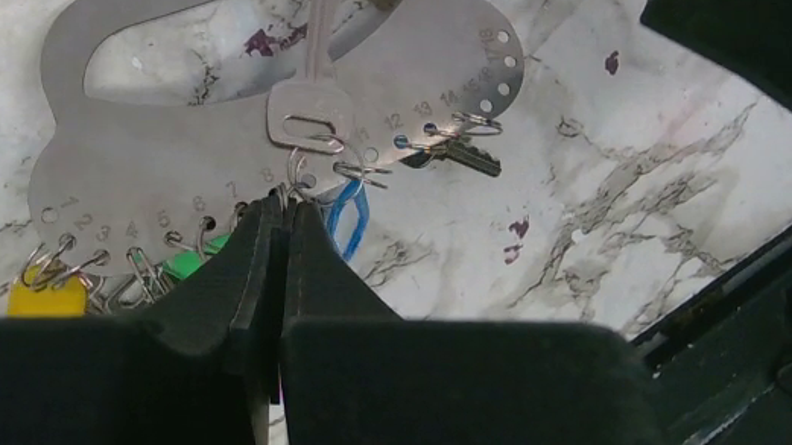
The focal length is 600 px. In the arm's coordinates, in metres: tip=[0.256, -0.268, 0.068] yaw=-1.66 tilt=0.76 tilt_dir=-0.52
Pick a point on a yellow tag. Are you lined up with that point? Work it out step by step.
Yellow tag: at (67, 299)
Where the gripper would land if lowered straight down: (264, 195)
Gap right in the image: about -0.054 m
Gap up in the image: about -0.035 m
Image right, in the arm's axes = (cos(yaw), sin(yaw)) = (cos(-1.66), sin(-1.66)) = (-0.089, -0.996)
Image up, in the arm's axes = (-sin(yaw), cos(yaw)) = (0.996, -0.089)
Move = gap right * image right + gap up * image up = -0.054 * (-0.089, -0.996) + (-0.035) * (0.996, -0.089) = (-0.030, 0.057) m
Target = tip + move = (0.256, -0.268) + (-0.030, 0.057) = (0.226, -0.211) m
Length of the move = sqrt((-0.030)^2 + 0.057^2) = 0.064 m
Lined up (within 0.02 m)? 0.064 >= 0.02, so no
